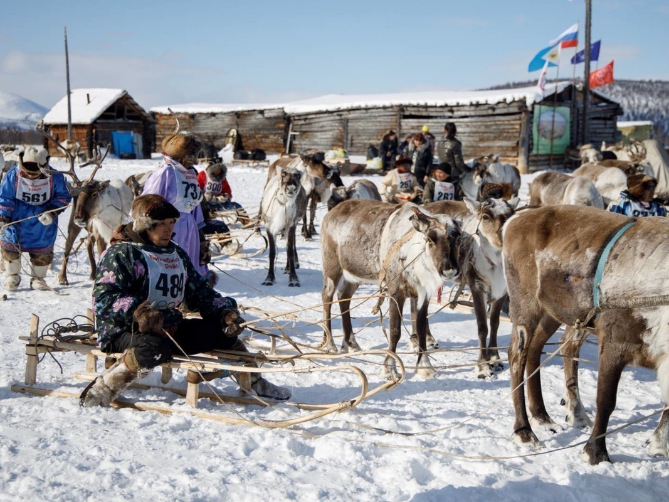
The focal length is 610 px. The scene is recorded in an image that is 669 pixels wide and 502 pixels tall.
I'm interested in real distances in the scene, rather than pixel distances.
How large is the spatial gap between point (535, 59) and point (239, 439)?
21.4 metres

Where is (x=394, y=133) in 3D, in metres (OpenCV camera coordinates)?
(1.94, -3.78, 19.73)

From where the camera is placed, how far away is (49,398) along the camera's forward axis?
396 centimetres

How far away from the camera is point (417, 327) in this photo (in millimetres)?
5166

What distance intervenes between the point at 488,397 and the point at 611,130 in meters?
22.9

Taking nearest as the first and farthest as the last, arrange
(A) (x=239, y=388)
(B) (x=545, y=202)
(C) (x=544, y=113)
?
(A) (x=239, y=388)
(B) (x=545, y=202)
(C) (x=544, y=113)

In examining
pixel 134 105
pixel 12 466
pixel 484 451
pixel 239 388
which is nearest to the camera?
pixel 12 466

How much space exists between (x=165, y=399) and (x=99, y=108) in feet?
99.5

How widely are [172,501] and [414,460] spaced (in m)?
1.27

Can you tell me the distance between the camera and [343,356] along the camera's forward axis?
351cm

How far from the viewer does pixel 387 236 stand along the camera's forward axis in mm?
5453

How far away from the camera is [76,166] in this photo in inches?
880

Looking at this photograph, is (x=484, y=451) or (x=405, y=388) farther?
(x=405, y=388)

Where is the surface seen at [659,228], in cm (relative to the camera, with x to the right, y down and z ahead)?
(183, -13, 344)

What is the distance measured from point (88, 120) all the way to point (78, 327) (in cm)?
2878

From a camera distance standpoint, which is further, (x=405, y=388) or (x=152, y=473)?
(x=405, y=388)

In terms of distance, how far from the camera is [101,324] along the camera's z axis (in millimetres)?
3798

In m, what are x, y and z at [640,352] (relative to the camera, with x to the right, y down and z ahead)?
(1.69, 0.56, 3.36)

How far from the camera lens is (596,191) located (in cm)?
964

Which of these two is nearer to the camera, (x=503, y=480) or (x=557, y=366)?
(x=503, y=480)

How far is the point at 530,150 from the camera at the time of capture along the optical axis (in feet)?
67.3

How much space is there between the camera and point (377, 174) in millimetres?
20285

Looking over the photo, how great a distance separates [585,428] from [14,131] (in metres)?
16.5
